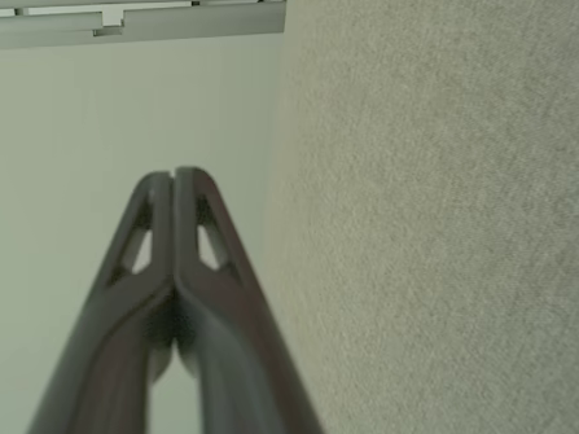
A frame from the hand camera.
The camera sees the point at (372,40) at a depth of 11 in.
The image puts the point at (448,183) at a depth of 10 in.
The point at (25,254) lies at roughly 35 in from the camera.
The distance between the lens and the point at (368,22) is 12 in.
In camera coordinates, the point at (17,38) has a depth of 27 in.
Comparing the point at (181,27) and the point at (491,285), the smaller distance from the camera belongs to the point at (491,285).
